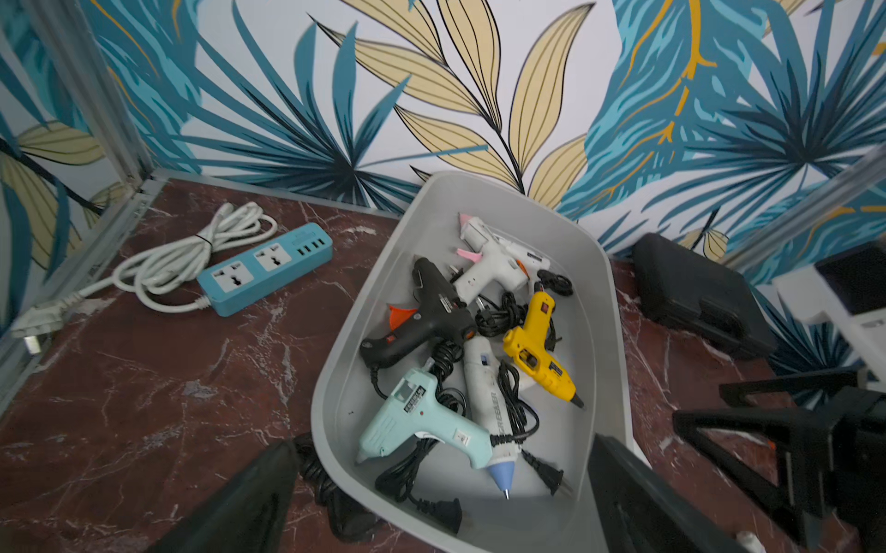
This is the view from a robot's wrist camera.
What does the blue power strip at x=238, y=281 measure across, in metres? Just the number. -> 0.057
